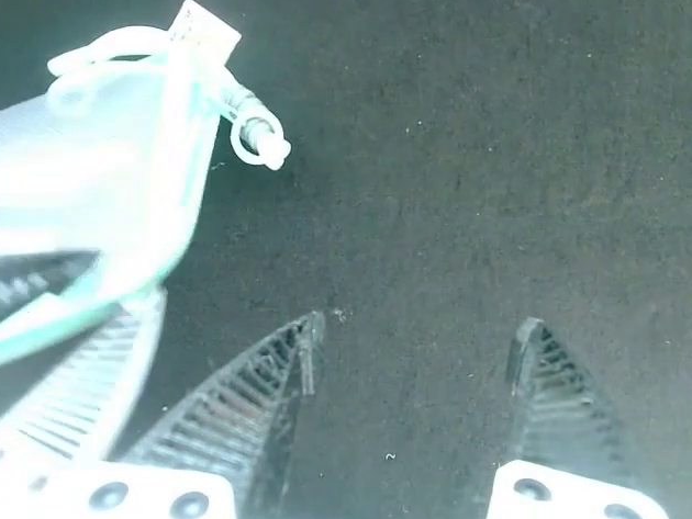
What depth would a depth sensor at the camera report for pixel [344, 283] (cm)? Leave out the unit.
25.0

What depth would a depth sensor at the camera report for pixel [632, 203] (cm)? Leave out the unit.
23.2

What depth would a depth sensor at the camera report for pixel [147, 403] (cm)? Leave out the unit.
26.6

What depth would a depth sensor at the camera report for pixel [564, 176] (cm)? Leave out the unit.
23.4

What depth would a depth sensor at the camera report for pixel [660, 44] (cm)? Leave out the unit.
22.6

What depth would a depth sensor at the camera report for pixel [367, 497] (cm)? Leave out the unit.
25.7

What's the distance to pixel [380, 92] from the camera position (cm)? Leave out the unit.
24.0

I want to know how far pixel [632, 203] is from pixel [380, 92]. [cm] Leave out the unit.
13.0

